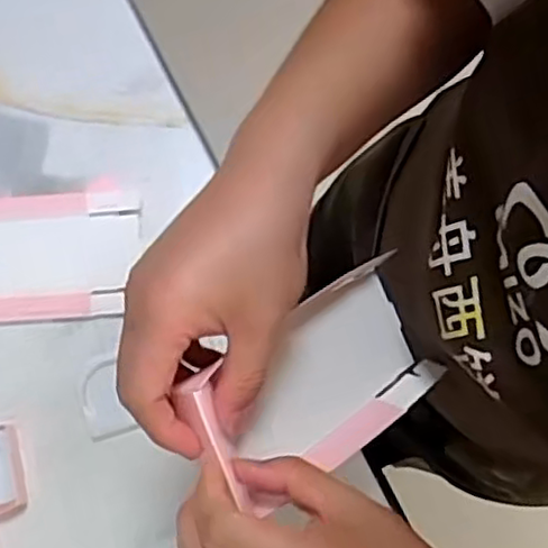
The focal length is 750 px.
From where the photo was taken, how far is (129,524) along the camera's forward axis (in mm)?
694

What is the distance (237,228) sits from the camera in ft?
1.184

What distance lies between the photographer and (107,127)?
76.9 centimetres

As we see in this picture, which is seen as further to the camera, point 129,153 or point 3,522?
point 129,153

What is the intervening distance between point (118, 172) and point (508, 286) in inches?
18.61

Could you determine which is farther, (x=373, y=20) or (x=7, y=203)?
(x=7, y=203)

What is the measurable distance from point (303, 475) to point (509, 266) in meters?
0.149

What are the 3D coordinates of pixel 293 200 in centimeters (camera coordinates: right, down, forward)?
(0.9, -3.6, 37.7)

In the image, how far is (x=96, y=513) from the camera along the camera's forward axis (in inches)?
27.23

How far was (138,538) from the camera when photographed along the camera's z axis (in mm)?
692

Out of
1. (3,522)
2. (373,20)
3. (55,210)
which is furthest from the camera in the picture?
(55,210)

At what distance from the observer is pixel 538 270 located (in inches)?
14.41

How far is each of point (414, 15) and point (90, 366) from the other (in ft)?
1.509

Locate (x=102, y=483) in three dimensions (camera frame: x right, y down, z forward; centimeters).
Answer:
(-16.5, 20.1, 70.0)

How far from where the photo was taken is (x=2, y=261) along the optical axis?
737 mm

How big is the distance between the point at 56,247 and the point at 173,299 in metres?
0.430

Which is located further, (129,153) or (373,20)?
(129,153)

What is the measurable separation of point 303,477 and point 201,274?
0.373 ft

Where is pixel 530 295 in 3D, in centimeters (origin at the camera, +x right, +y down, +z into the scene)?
(12.7, 1.2, 37.5)

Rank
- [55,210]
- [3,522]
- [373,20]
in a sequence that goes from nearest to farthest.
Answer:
[373,20], [3,522], [55,210]

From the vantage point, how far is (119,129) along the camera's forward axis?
30.24 inches

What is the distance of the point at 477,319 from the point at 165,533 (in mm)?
420

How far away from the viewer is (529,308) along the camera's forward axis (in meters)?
0.377
